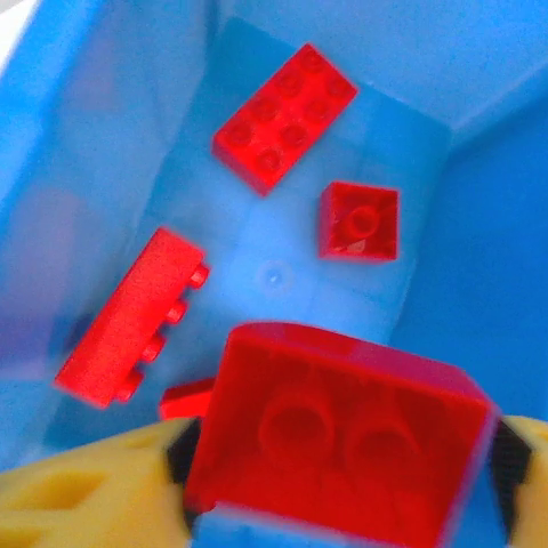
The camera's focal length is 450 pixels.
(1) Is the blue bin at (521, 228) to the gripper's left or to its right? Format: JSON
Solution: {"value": "right"}
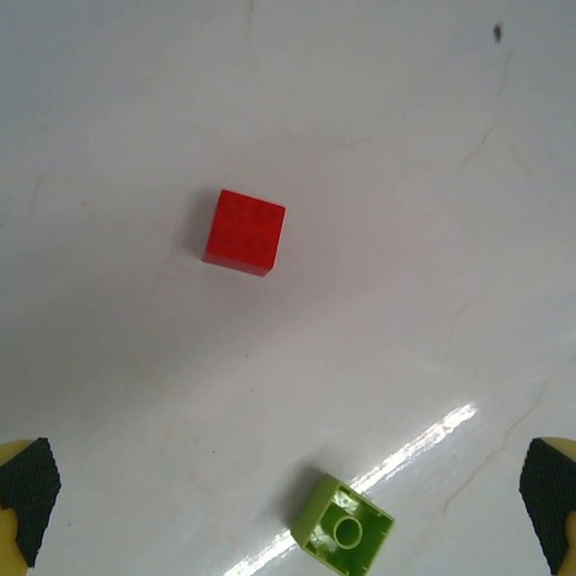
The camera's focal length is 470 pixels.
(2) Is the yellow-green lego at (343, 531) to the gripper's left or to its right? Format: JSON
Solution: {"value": "right"}
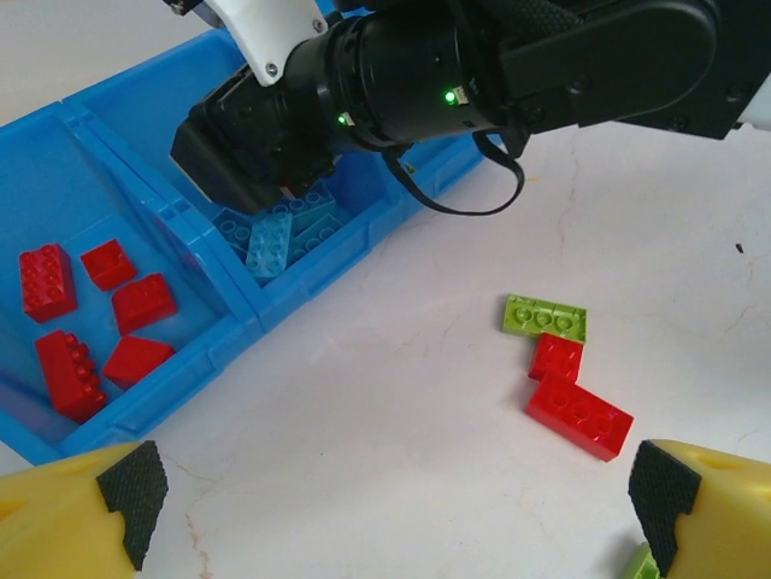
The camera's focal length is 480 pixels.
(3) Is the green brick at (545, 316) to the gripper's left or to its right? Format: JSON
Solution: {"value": "right"}
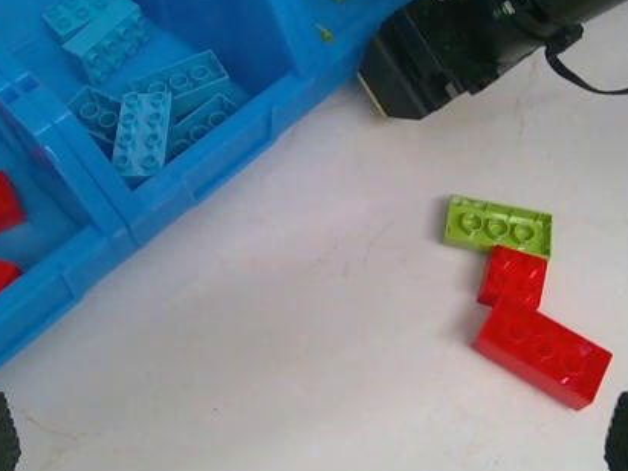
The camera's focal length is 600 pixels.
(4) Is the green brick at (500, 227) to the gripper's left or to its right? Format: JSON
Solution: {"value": "right"}
